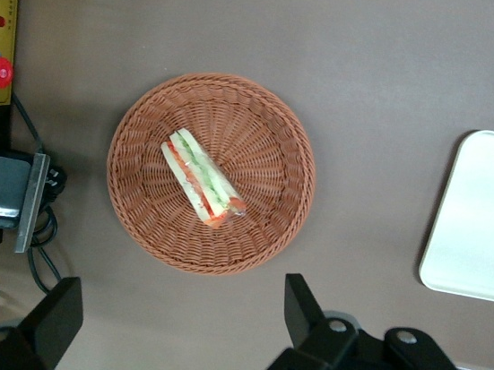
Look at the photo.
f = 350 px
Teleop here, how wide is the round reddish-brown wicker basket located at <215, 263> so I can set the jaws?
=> 29.2 centimeters.
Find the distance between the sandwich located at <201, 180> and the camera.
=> 44.2 centimeters.
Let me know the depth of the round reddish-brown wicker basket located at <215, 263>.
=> 52.5 centimeters.
